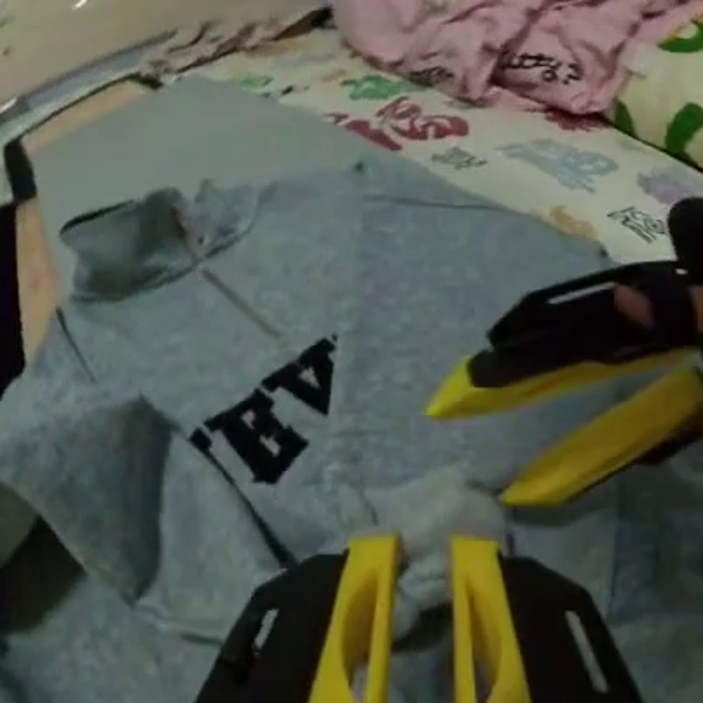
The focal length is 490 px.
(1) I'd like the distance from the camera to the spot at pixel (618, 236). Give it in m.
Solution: Its depth is about 0.681 m.
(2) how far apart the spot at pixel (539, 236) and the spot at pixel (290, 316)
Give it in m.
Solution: About 0.353 m apart.
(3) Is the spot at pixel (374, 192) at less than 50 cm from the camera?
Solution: No.
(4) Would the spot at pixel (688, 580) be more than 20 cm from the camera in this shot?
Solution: Yes.
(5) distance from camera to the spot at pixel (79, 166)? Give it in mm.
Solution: Around 1124 mm.
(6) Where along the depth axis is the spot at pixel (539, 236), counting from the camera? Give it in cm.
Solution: 66.1 cm from the camera.
